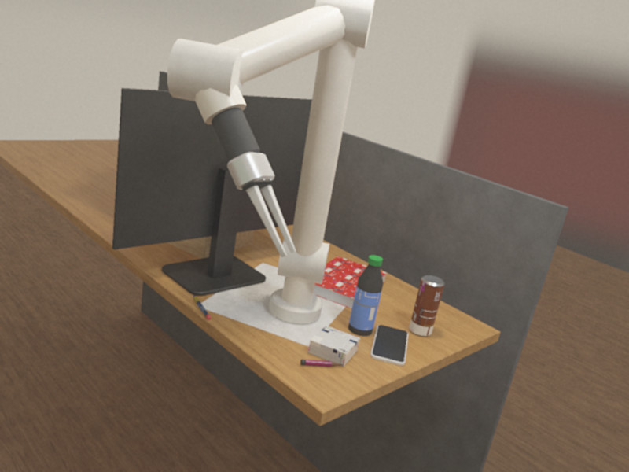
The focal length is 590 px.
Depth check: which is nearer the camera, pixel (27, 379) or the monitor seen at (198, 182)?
Looks like the monitor seen at (198, 182).
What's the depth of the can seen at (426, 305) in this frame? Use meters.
I'd estimate 1.32 m.
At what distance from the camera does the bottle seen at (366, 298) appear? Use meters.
Close to 1.27 m.
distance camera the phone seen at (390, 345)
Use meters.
I'd estimate 1.26 m.
